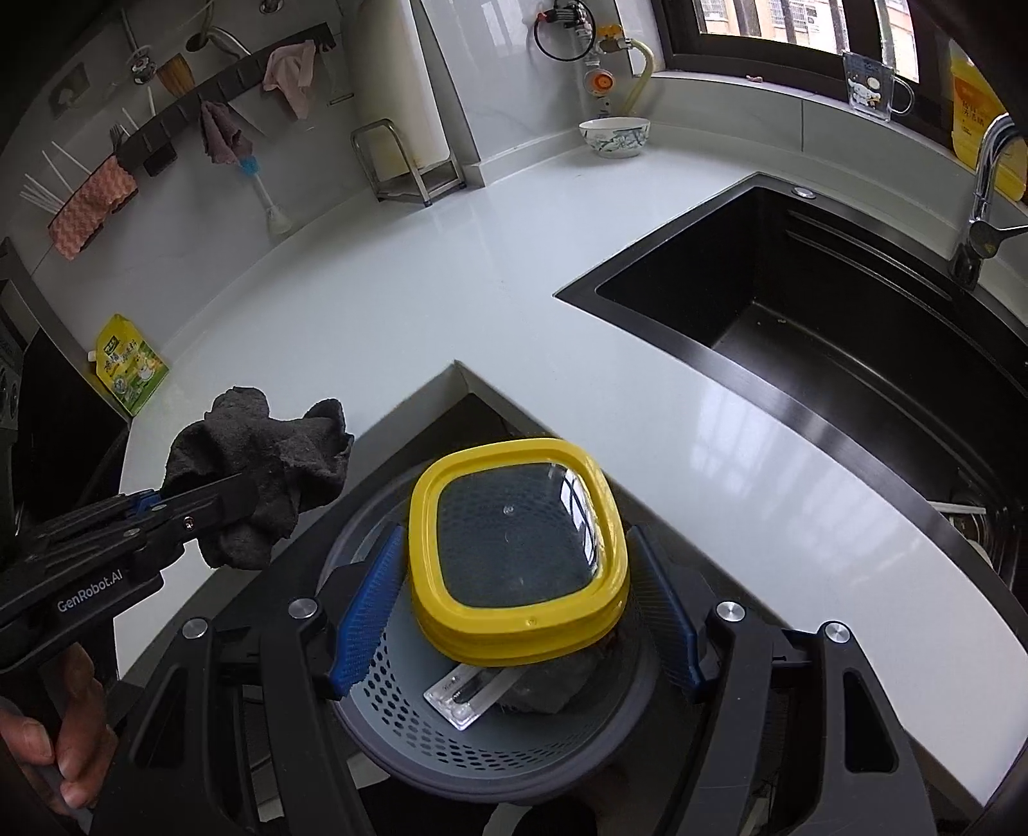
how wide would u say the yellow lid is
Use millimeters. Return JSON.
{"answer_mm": 60}
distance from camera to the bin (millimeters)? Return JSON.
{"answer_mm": 281}
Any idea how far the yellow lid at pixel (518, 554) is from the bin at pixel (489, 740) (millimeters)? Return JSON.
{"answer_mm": 296}
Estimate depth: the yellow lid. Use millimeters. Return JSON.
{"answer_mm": 110}
